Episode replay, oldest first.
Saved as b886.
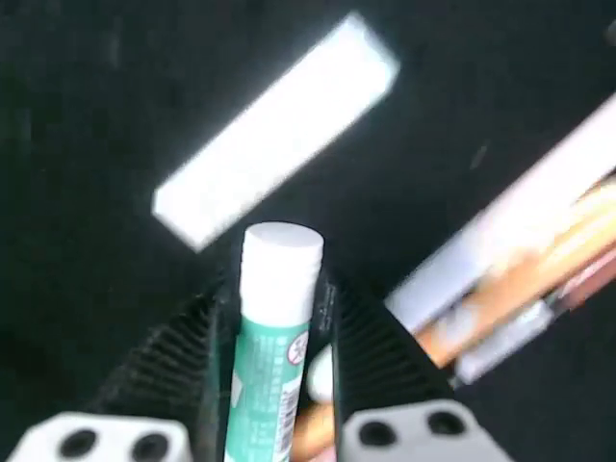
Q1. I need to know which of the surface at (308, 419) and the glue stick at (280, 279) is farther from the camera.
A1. the surface at (308, 419)

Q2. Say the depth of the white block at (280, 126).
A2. 111 mm

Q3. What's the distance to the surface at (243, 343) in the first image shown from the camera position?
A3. 121 mm

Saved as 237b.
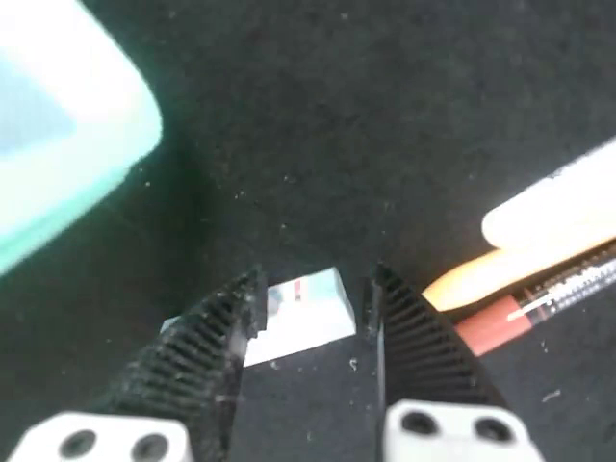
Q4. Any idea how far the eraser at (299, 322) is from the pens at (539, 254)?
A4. 74 mm

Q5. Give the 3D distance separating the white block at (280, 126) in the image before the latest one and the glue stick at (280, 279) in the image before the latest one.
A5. 39 mm

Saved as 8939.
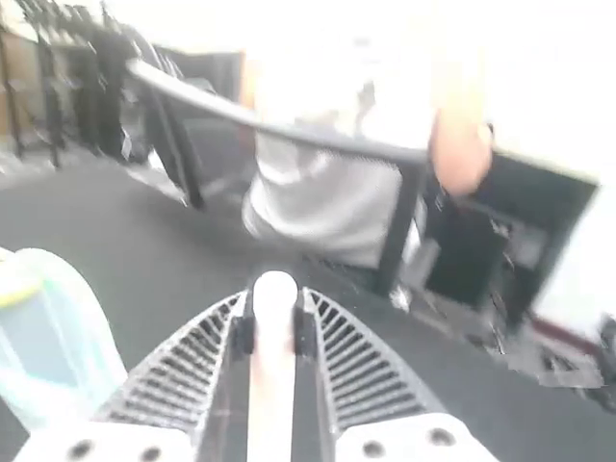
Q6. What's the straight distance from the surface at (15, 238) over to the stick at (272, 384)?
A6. 528 mm

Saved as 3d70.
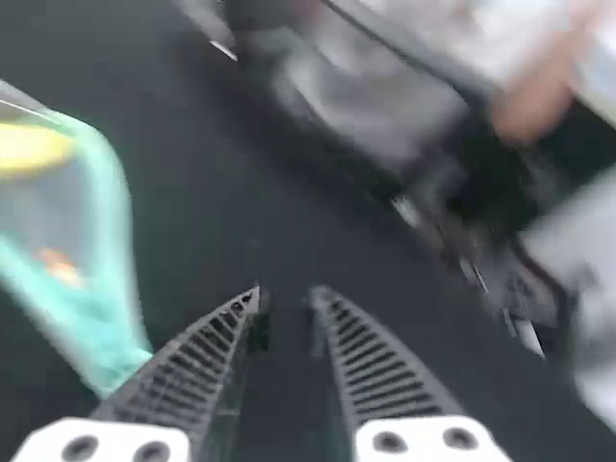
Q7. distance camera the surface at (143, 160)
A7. 461 mm

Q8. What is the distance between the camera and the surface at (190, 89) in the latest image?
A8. 552 mm

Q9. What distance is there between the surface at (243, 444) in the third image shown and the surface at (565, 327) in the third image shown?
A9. 1493 mm

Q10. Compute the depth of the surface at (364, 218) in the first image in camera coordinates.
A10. 121 mm

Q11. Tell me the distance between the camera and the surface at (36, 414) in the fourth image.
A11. 300 mm

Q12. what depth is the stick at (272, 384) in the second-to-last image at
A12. 131 mm

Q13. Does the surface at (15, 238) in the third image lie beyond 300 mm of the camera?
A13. yes

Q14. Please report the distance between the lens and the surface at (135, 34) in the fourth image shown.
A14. 572 mm

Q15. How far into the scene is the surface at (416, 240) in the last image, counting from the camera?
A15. 545 mm

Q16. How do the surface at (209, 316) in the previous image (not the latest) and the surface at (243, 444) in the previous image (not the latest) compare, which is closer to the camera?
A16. the surface at (209, 316) in the previous image (not the latest)

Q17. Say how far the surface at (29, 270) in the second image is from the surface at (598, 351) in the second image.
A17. 192 mm

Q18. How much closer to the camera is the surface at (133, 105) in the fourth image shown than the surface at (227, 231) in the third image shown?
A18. 105 mm

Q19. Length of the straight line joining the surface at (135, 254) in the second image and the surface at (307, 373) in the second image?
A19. 72 mm

